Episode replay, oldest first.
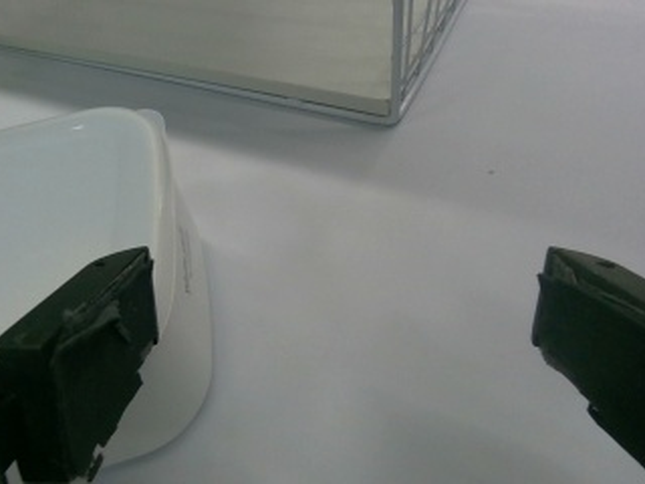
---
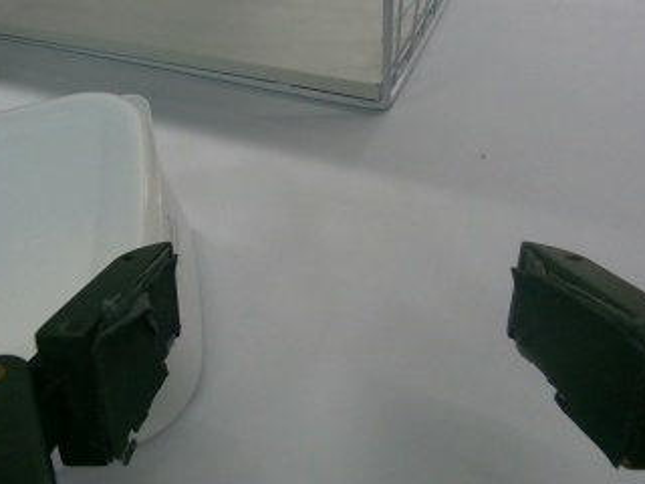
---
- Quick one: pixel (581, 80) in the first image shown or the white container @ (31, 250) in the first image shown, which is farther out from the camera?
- pixel (581, 80) in the first image shown
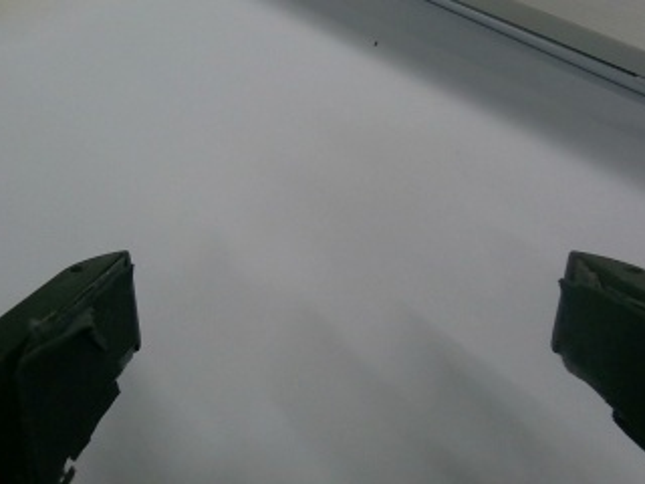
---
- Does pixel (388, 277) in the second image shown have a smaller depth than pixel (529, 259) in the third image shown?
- no
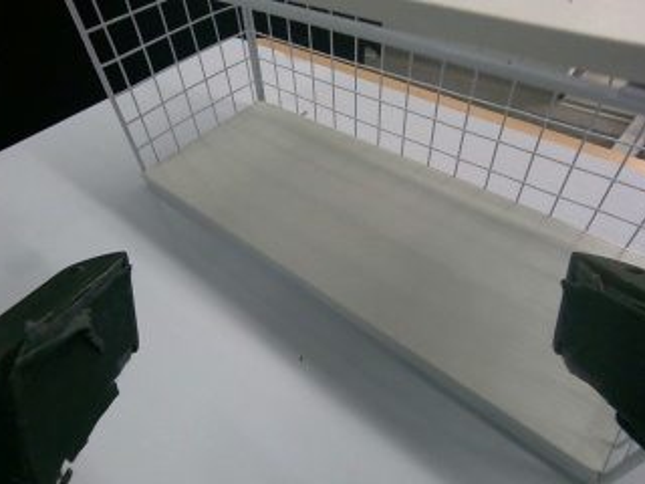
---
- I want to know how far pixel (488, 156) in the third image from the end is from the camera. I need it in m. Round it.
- 0.20 m
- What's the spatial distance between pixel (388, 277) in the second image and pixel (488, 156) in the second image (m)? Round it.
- 0.08 m
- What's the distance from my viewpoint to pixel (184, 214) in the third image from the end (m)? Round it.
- 0.20 m
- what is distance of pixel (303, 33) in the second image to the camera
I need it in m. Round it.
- 0.25 m
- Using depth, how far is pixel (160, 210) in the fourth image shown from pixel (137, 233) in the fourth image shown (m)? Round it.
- 0.03 m
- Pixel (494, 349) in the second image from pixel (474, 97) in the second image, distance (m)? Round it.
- 0.13 m
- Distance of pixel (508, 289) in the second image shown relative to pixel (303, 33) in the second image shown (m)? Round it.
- 0.18 m
